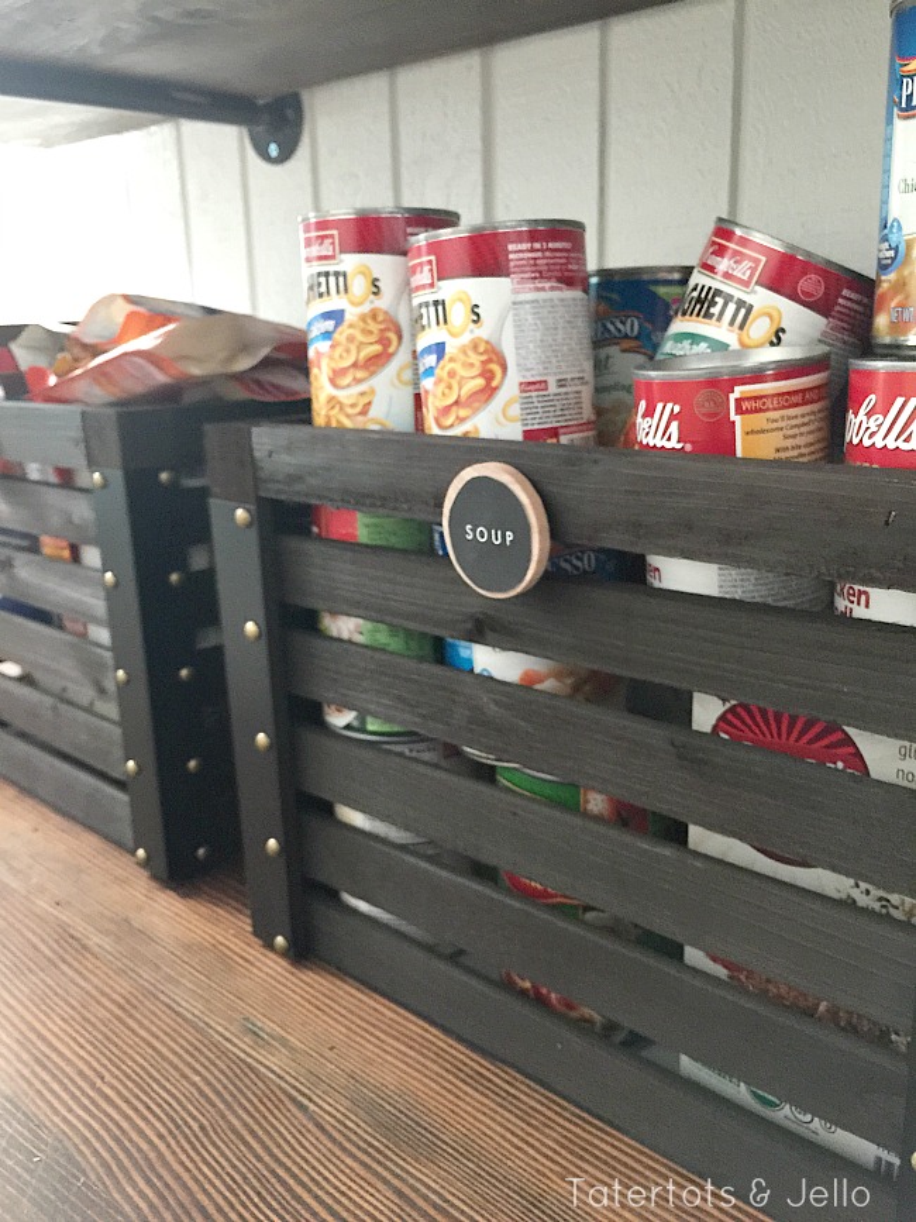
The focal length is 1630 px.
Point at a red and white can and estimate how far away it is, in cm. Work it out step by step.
Pixel: (737, 431)
Opposite edges: (734, 353), (737, 598)
Span in the image = sqrt((737 - 734)**2 + (598 - 353)**2) = 245 px
Actual span ~ 10.1 cm
Depth = focal length * actual span / span in the image = 1630 * 10.1 / 245 = 67.2 cm
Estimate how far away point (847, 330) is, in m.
0.729
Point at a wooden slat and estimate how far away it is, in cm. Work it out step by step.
Pixel: (626, 874)
Opposite edges: (296, 747), (913, 984)
Span in the image = sqrt((913 - 296)**2 + (984 - 747)**2) = 661 px
Actual span ~ 29.2 cm
Depth = focal length * actual span / span in the image = 1630 * 29.2 / 661 = 72.0 cm
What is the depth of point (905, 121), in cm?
66.2
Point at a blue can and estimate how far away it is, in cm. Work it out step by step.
Pixel: (627, 336)
Opposite edges: (601, 444), (644, 268)
Span in the image = sqrt((644 - 601)**2 + (444 - 268)**2) = 181 px
Actual span ~ 8.9 cm
Depth = focal length * actual span / span in the image = 1630 * 8.9 / 181 = 80.1 cm
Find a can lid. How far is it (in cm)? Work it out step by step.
Pixel: (732, 364)
Opposite edges: (633, 371), (829, 355)
Span in the image = sqrt((829 - 633)**2 + (371 - 355)**2) = 197 px
Actual span ~ 8.2 cm
Depth = focal length * actual span / span in the image = 1630 * 8.2 / 197 = 67.8 cm
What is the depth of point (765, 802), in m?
0.676
